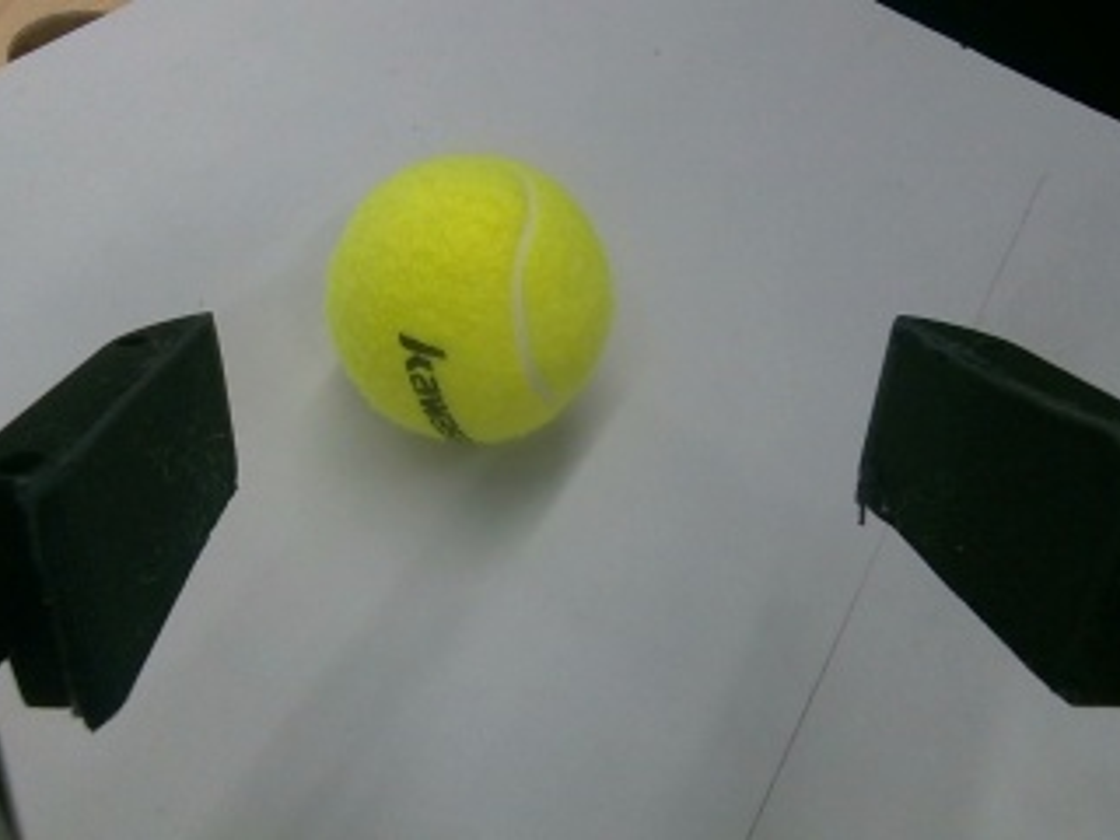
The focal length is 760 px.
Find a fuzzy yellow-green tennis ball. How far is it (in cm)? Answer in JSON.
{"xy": [467, 292], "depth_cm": 14.8}
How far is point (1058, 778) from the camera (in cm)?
17.8
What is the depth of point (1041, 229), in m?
0.28
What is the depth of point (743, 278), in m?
0.24
